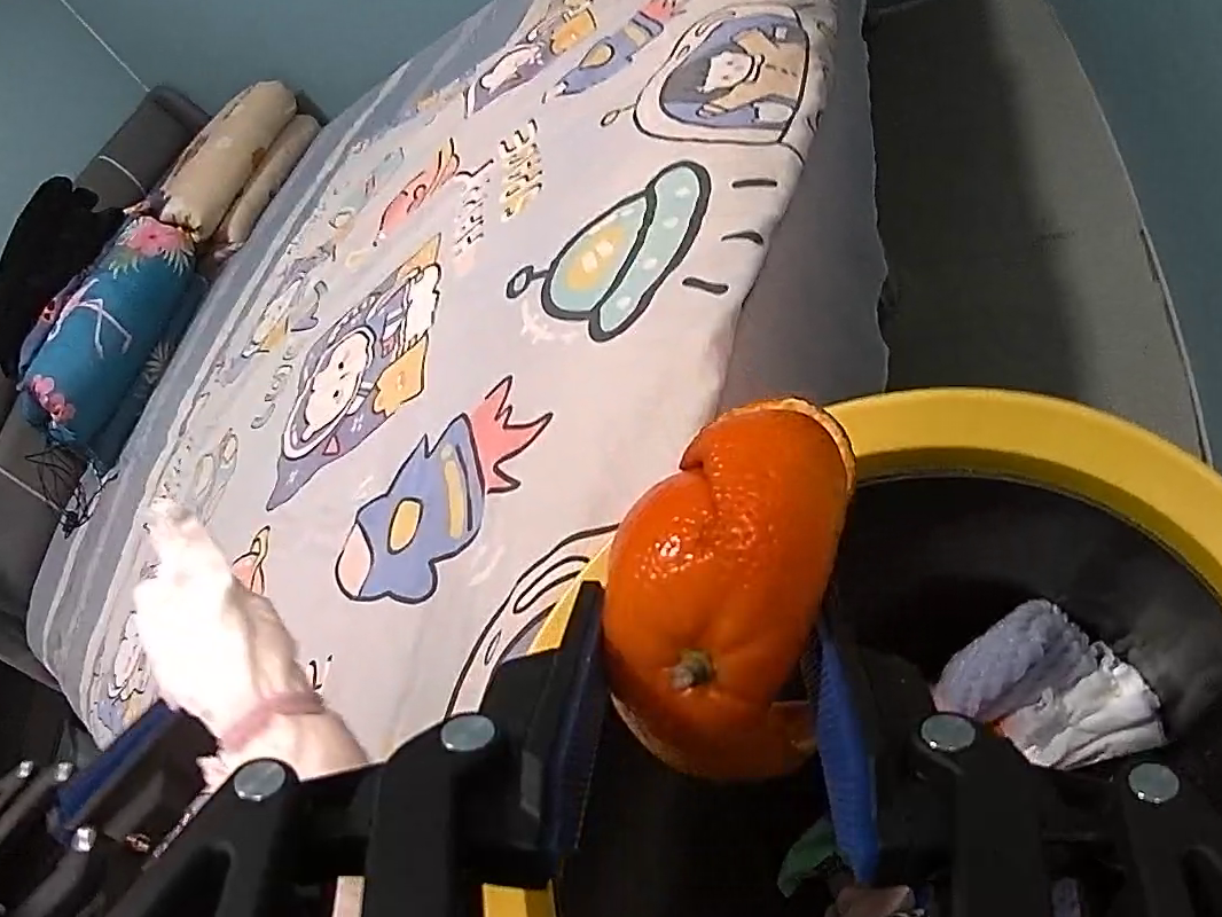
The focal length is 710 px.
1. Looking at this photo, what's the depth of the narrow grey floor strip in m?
0.920 metres
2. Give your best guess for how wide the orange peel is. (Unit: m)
0.035 metres
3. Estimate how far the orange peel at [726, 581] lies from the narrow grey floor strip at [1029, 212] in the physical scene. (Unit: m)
0.997 metres
